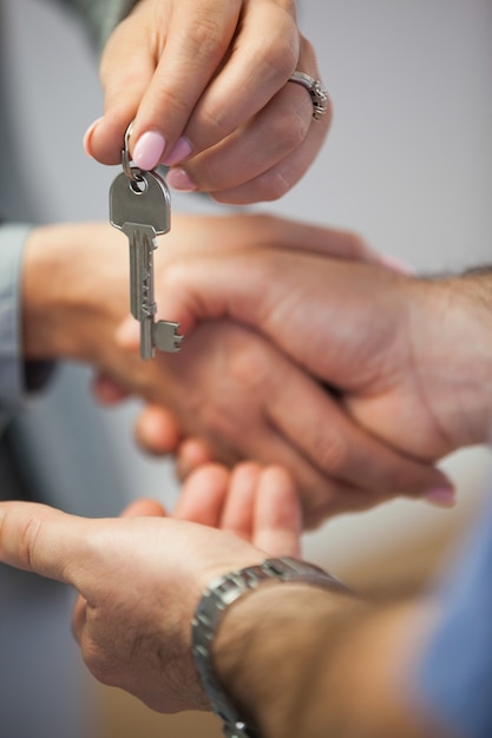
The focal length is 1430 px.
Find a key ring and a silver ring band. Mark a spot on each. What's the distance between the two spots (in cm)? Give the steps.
Key ring: at (126, 163), depth ≈ 49.3 cm
Silver ring band: at (313, 92), depth ≈ 51.1 cm
Gap in the image plane ≈ 7.1 cm
Depth gap = 51.1 − 49.3 = 1.8 cm
Distance = √(gap in the image plane² + depth gap²) = √(7.1² + 1.8²) = 7.3 cm
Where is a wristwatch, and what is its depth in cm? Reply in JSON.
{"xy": [217, 610], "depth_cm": 47.4}
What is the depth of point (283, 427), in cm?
67.7
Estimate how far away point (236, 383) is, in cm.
67.6
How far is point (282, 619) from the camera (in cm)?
46.2
